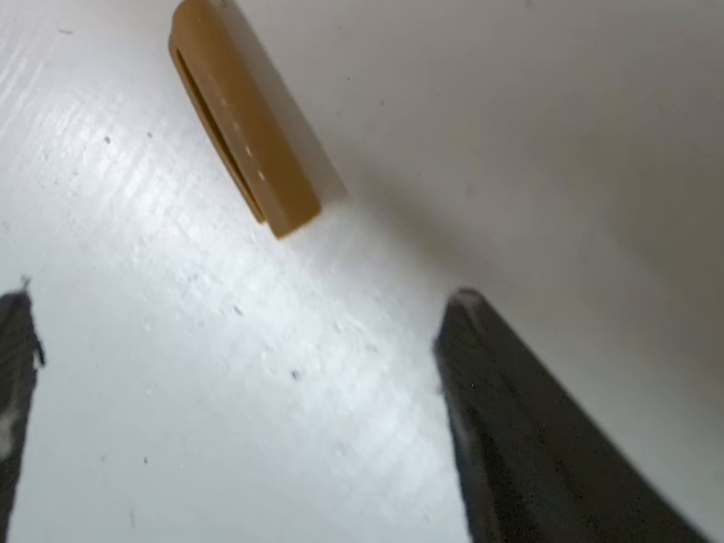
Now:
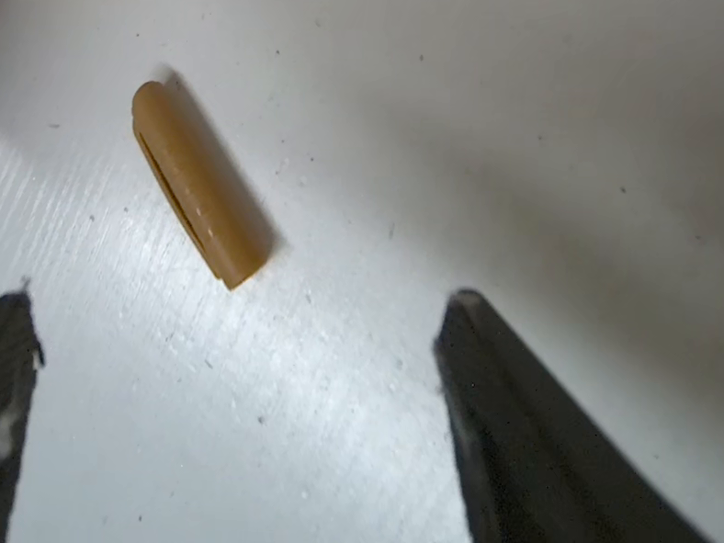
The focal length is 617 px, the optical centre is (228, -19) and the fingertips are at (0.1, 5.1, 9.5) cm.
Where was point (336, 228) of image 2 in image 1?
[406, 181]
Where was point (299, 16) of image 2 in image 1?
out of view
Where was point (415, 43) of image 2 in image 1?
out of view
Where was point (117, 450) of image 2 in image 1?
[123, 390]
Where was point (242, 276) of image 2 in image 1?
[291, 224]
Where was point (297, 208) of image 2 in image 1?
[360, 154]
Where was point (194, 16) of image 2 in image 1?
out of view
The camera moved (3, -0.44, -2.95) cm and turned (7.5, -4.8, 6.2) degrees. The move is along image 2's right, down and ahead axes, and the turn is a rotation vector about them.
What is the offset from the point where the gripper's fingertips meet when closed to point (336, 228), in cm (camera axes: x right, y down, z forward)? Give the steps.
In image 1: (406, 181)
Lens distortion: small
Without the rotation = (406, 181) rotated by (-7.5, 4.8, -6.2) degrees = (502, 257)
Shift in x = 502 - 336 = 166 px
Pixels from centre = 502 - 228 = 274 px
Depth = (focal length * move right - pixels from centre * move ahead) / shift = (617 * 3 - 274 * (-2.95)) / 166 = (1851 - (-808.3)) / 166 = 2659.3 / 166 = 16.0 cm
Right of the camera ~ 2.8 cm
Down from the camera ~ 6.0 cm
From the fingertips = (right, down, depth) - fingertips = (2.8, 6.0, 16.0) - (0.1, 5.1, 9.5) = (2.7, 0.9, 6.5) cm
Between the fingers? no
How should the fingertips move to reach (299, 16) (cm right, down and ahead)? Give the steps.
In image 1: out of view, so can't triangulate
Depth ~ 17.8 cm
Right of the camera = (x - centre x) * depth / focal length = (299 - 228) * 17.8 / 617 = 2.0 cm
Down from the camera = (y - centre y) * depth / focal length = (16 - (-19)) * 17.8 / 617 = 1.0 cm
From the fingertips = (right, down, depth) - fingertips = (2.0, 1.0, 17.8) - (0.1, 5.1, 9.5) = (1.9, -4.1, 8.3) cm
Between the fingers? no
